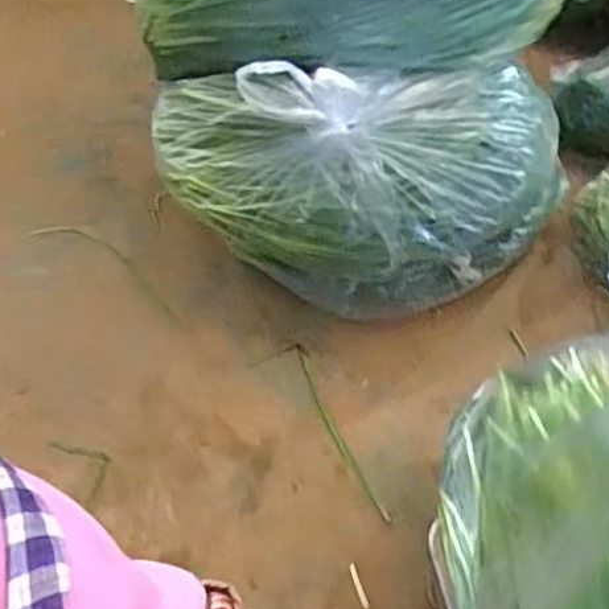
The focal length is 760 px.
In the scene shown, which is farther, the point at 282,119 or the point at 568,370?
the point at 282,119

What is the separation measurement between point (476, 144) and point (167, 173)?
1.125 feet

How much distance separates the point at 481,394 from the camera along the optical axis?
0.72m

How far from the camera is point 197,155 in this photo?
855 mm

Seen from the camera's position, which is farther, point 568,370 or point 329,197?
point 329,197

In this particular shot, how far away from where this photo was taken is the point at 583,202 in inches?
37.67

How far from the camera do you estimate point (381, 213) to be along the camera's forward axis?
0.80 m

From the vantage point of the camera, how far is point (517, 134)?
2.654ft

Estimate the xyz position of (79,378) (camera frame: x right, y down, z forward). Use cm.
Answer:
(-26.8, 8.8, 91.1)

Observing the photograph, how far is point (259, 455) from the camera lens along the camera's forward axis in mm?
853

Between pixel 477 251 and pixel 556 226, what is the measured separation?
17.8 cm

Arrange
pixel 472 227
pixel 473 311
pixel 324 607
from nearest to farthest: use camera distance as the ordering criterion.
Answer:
pixel 324 607, pixel 472 227, pixel 473 311

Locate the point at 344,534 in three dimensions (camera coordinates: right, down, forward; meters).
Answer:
(0.040, 0.233, 0.779)

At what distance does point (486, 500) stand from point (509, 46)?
0.50m

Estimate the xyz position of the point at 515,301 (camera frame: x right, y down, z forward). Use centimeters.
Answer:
(26.1, -0.3, 94.3)

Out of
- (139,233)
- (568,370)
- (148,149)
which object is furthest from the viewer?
(148,149)

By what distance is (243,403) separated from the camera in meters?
0.87

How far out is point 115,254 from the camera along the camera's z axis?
100.2 centimetres

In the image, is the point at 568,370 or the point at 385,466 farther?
the point at 385,466

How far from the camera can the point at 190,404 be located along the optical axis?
0.88m

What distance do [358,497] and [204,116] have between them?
449mm

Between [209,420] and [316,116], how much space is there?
0.36m

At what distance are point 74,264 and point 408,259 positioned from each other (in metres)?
0.45
